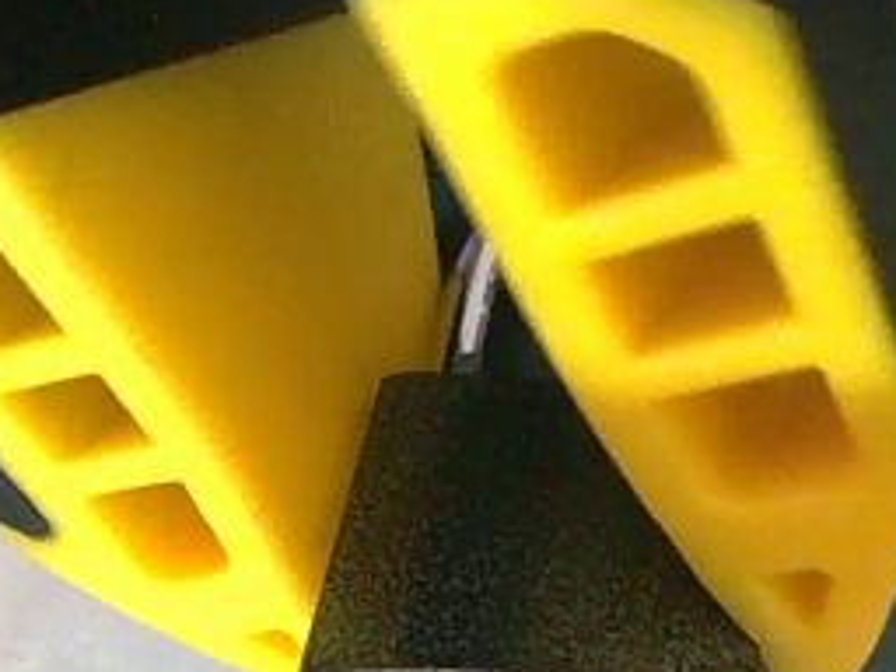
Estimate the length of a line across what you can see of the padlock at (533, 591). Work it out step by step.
Actual size ≈ 3.1 cm
Edge pixels: (336, 536), (757, 654)
Size in the image = √((757 - 336)² + (654 - 536)²) = 437 px
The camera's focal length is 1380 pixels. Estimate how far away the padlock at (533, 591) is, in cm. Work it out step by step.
Depth = focal length × actual size / size in the image = 1380 × 3.1 / 437 = 9.8 cm
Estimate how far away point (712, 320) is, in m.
0.077
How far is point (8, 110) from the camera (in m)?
0.081
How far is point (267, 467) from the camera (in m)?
0.098
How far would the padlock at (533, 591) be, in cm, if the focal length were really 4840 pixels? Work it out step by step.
Depth = focal length × actual size / size in the image = 4840 × 3.1 / 437 = 34.3 cm
